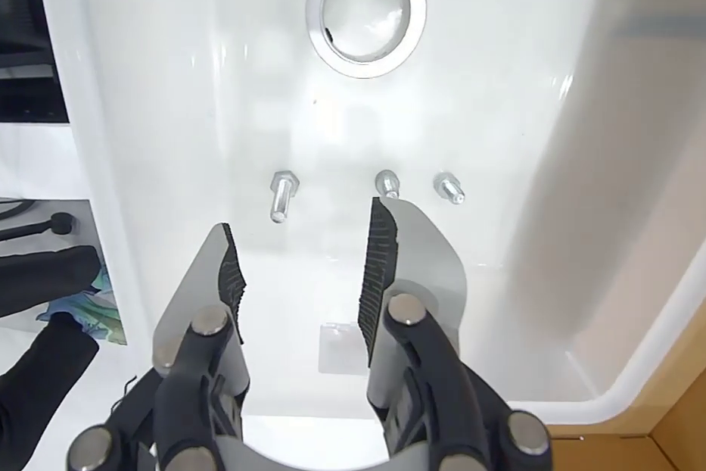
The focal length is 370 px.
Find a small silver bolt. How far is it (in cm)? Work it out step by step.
Location: (284, 185)
Endpoints: (272, 219), (290, 171)
Size in the image = √((290 - 272)² + (219 - 171)²) = 51 px
True size ≈ 2.8 cm
Distance from the camera = focal length × true size / size in the image = 370 × 2.8 / 51 = 20.3 cm
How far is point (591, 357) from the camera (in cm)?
15.4
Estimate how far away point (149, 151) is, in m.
0.126
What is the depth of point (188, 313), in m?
0.091
